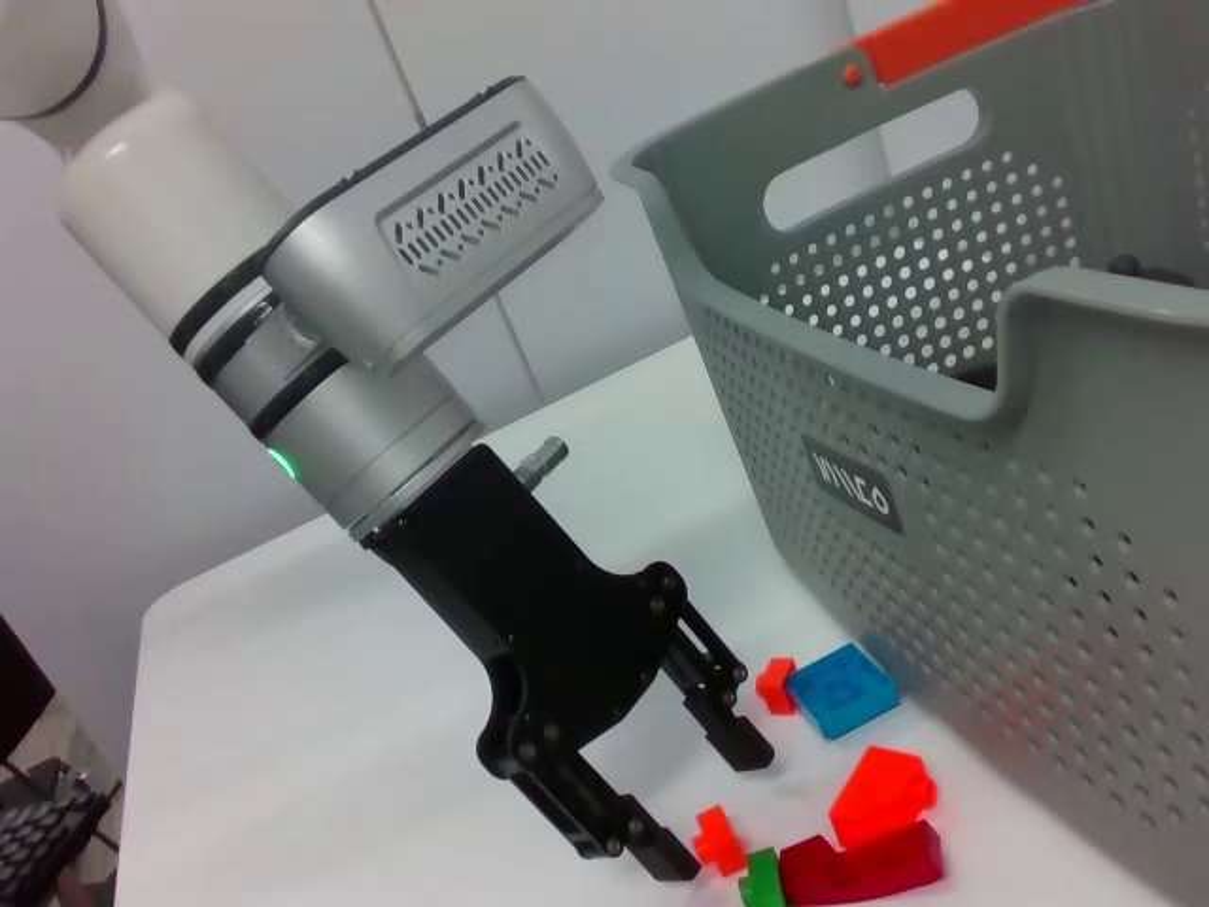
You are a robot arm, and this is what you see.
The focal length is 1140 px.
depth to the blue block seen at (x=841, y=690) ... 0.398 meters.
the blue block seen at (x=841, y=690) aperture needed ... 0.031 meters.
